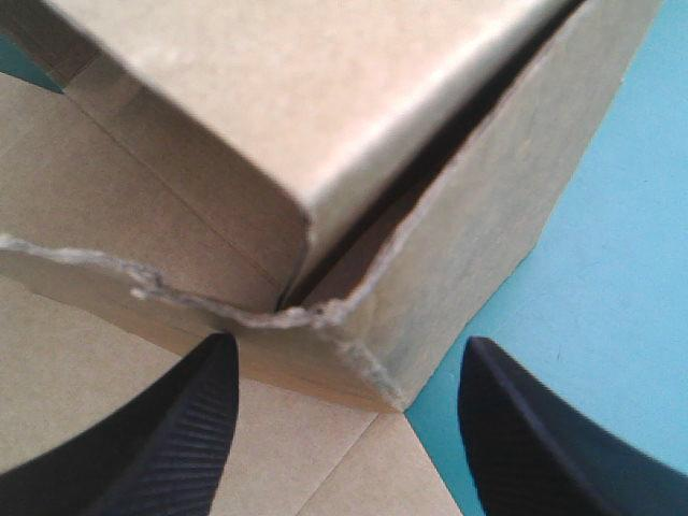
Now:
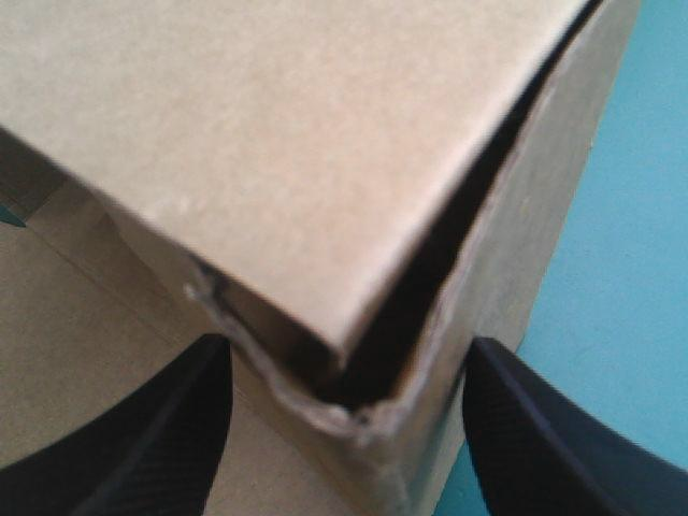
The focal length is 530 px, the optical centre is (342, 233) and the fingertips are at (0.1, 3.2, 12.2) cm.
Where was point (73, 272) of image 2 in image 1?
[110, 143]
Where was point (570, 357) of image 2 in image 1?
[574, 270]
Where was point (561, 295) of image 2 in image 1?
[577, 213]
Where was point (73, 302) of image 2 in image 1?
[110, 171]
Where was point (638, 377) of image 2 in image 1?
[636, 295]
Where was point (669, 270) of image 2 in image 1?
[686, 199]
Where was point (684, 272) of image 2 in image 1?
out of view
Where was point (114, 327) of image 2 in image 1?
[149, 198]
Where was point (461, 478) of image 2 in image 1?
[455, 363]
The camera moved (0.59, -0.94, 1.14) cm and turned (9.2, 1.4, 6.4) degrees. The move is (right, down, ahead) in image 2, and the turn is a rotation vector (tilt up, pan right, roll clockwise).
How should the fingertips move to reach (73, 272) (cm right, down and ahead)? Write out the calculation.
Match in image 1: (110, 143)
Lens distortion: small
Without the rotation = (110, 143) rotated by (-9.2, -1.4, -6.4) degrees = (93, 255)
Disparity in x = 93 - 73 = 20 px
Pixels from centre = 93 - 342 = -249 px
Depth = (focal length · move right - pixels from centre · move ahead) / disparity = (530 · 0.59 - (-249) · 1.14) / 20 = (312.7 - (-283.86)) / 20 = 596.56 / 20 = 29.8 cm
Right of the camera ≈ -14.9 cm
Down from the camera ≈ 2.2 cm
From the fingertips = (right, down, depth) - fingertips = (-14.9, 2.2, 29.8) - (0.1, 3.2, 12.2) = (-15.0, -1.0, 17.6) cm
Is that point where the fingertips would close? no
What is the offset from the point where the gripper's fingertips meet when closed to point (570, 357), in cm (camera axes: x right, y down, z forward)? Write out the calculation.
Match in image 1: (574, 270)
Lens distortion: small
Without the rotation = (574, 270) rotated by (-9.2, -1.4, -6.4) degrees = (571, 330)
Disparity in y = 330 - 357 = -27 px
Pixels from centre = 330 - 233 = 97 px
Depth = (focal length · move down - pixels from centre · move ahead) / disparity = (530 · (-0.94) - 97 · 1.14) / (-27) = (-498.2 - 110.58) / (-27) = -608.78 / (-27) = 22.5 cm
Right of the camera = (x - centre x) · depth / focal length = (570 - 342) · 22.5 / 530 = 9.7 cm
Down from the camera = (y - centre y) · depth / focal length = (357 - 233) · 22.5 / 530 = 5.3 cm
From the fingertips = (right, down, depth) - fingertips = (9.7, 5.3, 22.5) - (0.1, 3.2, 12.2) = (9.6, 2.1, 10.3) cm
Is that point where the fingertips would close? no
